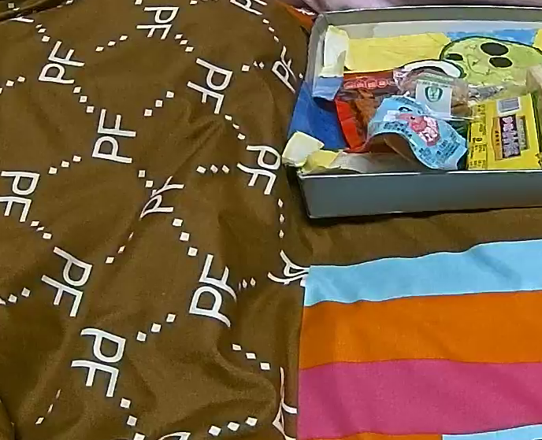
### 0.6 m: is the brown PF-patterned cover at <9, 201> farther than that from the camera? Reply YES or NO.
NO

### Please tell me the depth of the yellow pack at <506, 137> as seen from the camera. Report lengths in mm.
about 360 mm

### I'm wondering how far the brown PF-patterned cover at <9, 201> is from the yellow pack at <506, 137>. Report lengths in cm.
about 30.9 cm

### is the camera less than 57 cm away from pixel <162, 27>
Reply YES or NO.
YES

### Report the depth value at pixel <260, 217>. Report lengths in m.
about 0.337 m

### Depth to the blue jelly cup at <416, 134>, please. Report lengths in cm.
about 34.2 cm

